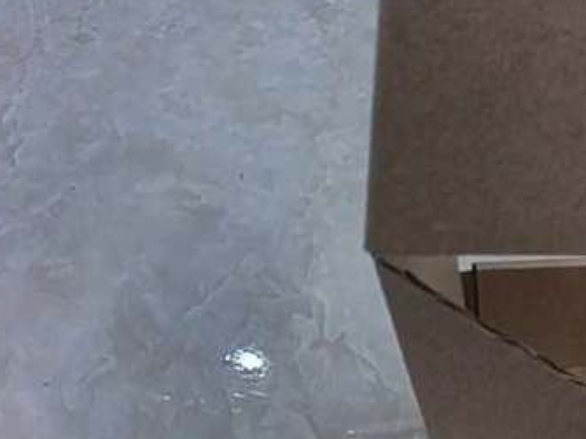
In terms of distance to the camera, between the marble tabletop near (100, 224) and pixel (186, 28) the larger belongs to pixel (186, 28).
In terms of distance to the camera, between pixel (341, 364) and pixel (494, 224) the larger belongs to pixel (341, 364).
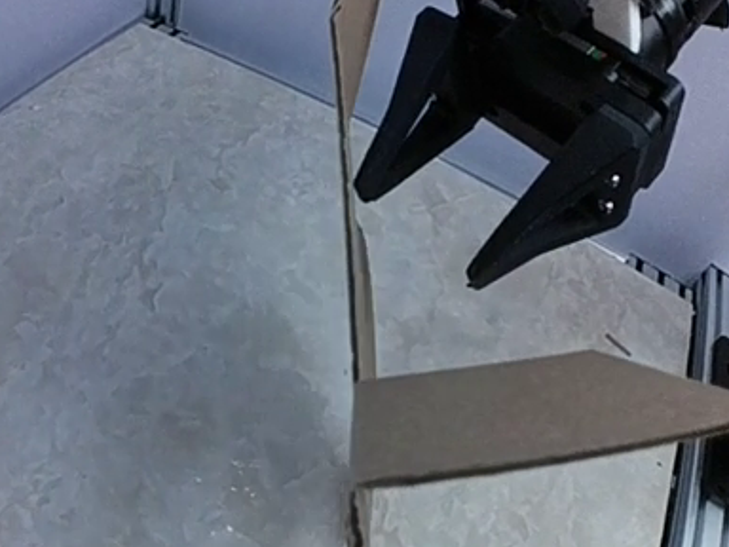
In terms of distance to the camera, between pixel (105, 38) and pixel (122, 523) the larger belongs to pixel (105, 38).
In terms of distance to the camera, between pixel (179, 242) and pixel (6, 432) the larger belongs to pixel (179, 242).
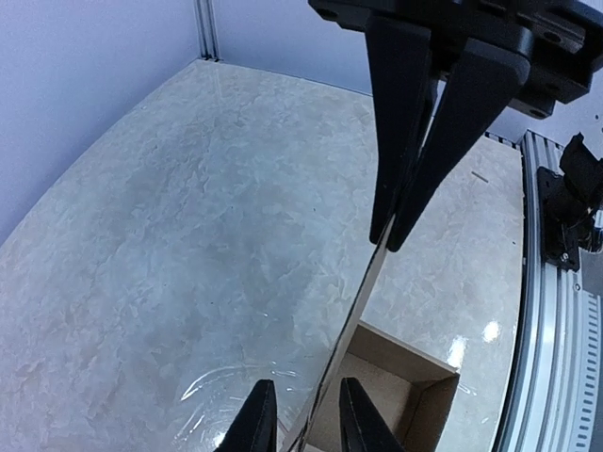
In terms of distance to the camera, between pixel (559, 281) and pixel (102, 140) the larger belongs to pixel (102, 140).
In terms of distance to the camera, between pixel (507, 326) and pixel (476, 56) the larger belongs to pixel (507, 326).
